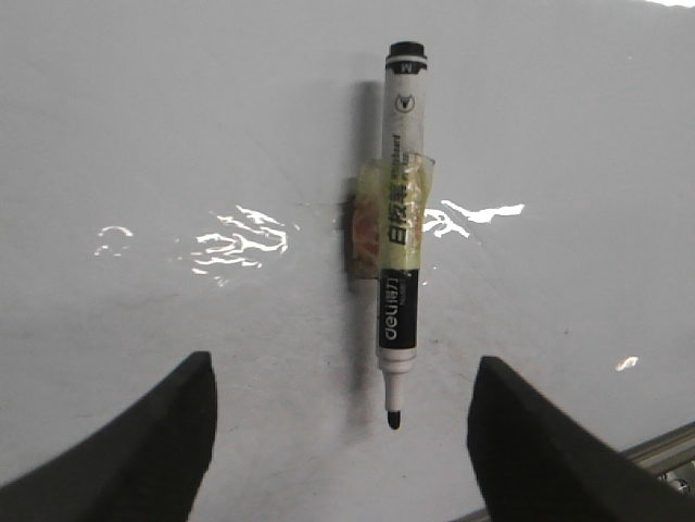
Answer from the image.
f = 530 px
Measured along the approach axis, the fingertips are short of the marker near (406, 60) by 4 inches.
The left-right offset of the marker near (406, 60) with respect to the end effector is 1 inch right.
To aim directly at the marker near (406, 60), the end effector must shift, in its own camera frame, up.
